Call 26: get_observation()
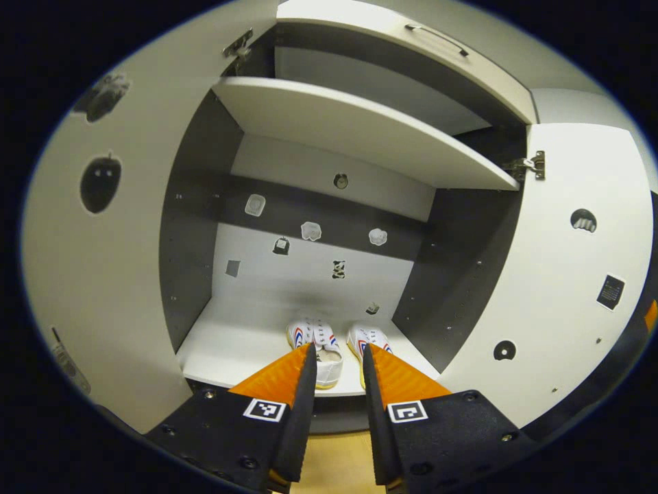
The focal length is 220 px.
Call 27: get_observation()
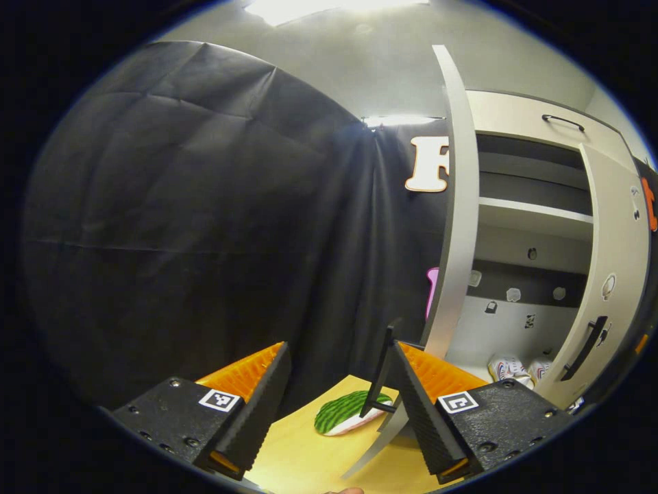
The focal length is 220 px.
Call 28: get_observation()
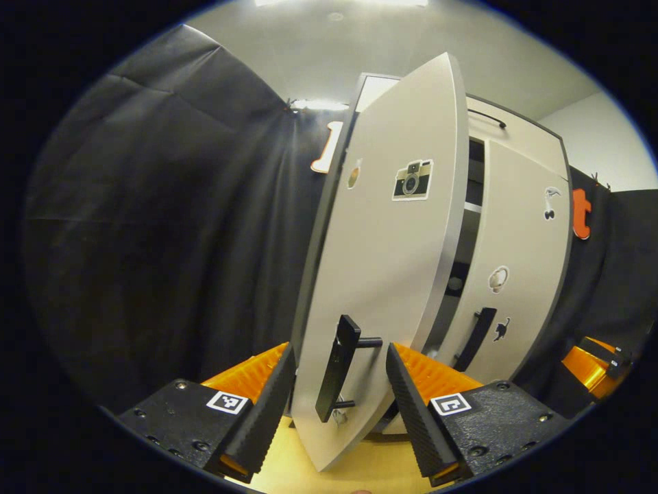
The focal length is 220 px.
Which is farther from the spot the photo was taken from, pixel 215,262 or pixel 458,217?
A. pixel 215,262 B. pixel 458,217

A. pixel 215,262

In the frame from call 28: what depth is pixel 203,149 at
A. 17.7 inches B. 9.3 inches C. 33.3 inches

A. 17.7 inches

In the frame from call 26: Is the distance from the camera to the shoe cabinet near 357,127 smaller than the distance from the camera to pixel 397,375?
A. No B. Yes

A. No

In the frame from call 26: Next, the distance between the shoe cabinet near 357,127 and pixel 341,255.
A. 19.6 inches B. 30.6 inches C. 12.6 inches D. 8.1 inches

C. 12.6 inches

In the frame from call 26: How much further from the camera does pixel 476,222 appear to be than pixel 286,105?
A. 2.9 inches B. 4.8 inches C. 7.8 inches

B. 4.8 inches

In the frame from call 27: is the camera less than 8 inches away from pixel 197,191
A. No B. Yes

A. No

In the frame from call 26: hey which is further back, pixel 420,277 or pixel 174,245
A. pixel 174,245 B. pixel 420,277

B. pixel 420,277

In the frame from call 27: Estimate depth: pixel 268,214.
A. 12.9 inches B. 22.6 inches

B. 22.6 inches

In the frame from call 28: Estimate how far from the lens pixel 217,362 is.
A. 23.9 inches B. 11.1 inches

A. 23.9 inches

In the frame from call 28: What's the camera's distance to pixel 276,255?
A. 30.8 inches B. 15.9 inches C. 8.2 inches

A. 30.8 inches

